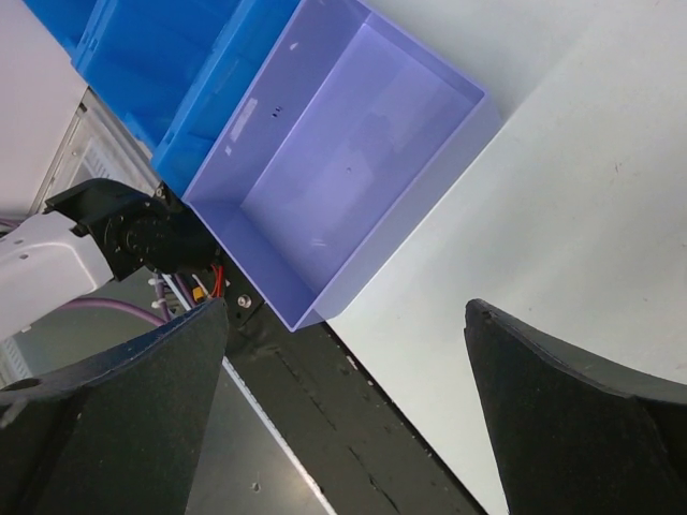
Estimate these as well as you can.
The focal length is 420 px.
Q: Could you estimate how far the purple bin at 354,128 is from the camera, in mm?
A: Approximately 380 millimeters
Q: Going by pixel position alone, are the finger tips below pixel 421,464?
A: No
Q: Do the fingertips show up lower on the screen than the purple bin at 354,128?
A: Yes
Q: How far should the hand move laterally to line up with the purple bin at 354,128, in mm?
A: Right by 7 millimeters
